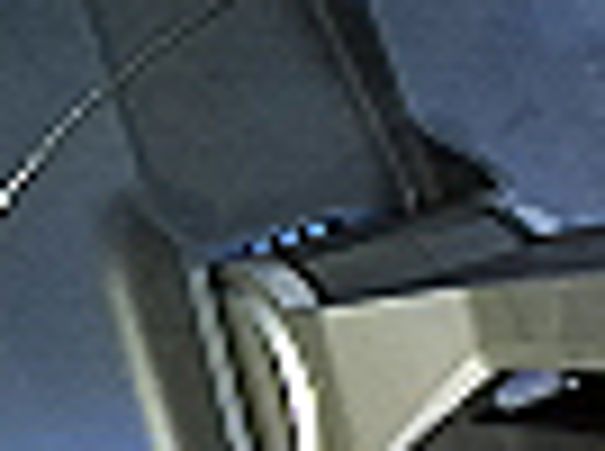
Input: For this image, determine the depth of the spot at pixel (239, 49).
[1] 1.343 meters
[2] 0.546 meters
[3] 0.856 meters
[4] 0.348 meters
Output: [2] 0.546 meters
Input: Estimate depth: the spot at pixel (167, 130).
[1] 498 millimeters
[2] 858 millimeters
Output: [1] 498 millimeters
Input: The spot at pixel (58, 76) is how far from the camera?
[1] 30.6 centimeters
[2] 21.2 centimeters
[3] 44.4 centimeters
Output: [3] 44.4 centimeters
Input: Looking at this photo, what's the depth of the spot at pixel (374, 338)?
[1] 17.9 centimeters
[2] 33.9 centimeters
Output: [2] 33.9 centimeters
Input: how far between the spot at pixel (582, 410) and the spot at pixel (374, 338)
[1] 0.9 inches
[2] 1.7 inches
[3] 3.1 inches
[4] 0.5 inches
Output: [3] 3.1 inches
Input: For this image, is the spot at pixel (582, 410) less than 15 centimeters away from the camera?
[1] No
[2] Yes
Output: [1] No
